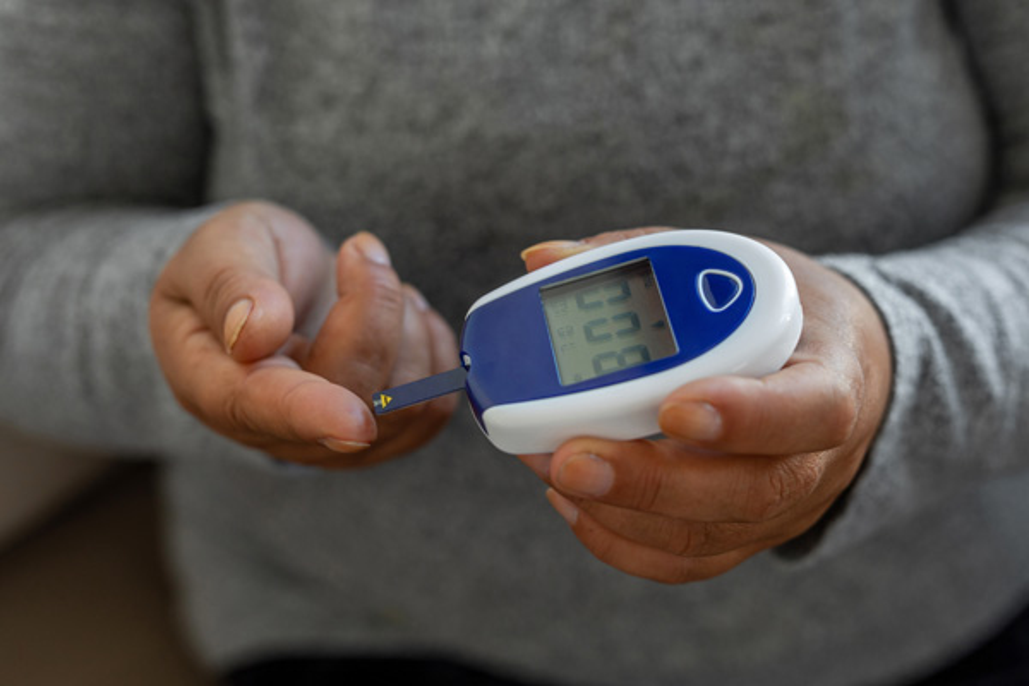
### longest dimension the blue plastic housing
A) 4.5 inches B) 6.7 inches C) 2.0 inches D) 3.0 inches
D)

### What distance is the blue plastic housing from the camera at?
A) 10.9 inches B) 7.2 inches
A)

